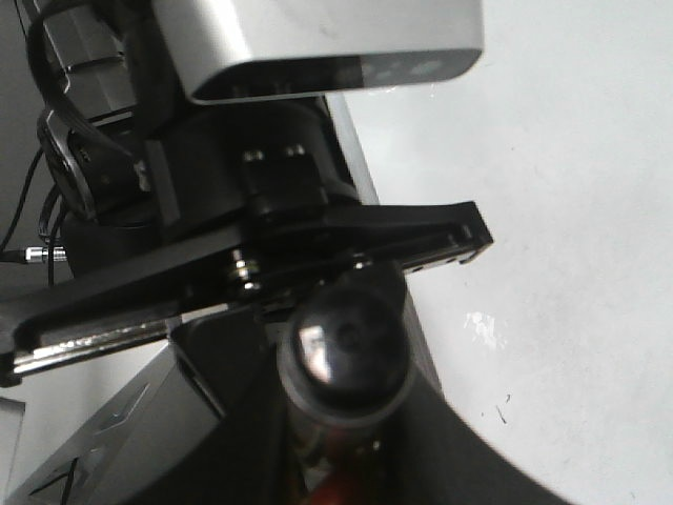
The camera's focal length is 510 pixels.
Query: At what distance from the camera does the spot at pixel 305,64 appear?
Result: 104 mm.
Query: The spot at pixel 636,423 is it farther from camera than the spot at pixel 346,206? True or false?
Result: True.
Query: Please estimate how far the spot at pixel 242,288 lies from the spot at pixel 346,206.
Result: 40 mm.
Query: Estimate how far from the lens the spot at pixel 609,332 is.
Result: 277 mm.
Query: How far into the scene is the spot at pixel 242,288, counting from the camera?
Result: 133 mm.
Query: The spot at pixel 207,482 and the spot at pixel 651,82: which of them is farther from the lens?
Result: The spot at pixel 651,82.
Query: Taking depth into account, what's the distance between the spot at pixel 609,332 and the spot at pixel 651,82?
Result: 173 mm.
